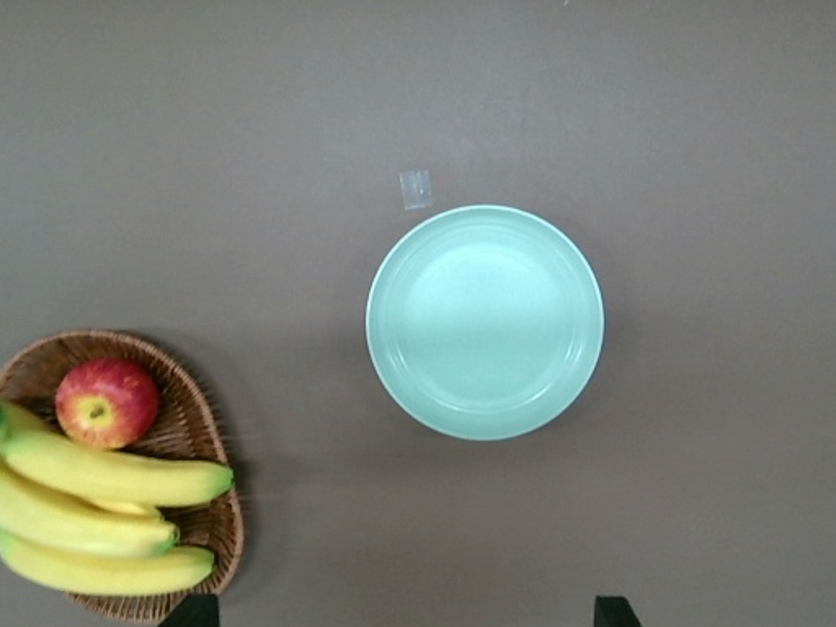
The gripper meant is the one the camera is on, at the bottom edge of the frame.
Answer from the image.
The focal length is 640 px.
Left or right: which way must the jaws travel to line up with the plate at (485, 306)?
=> right
Is the plate at (485, 306) beyond where the jaws end up after a 80 centimeters advance along their pointing direction? Answer yes or no.
=> no
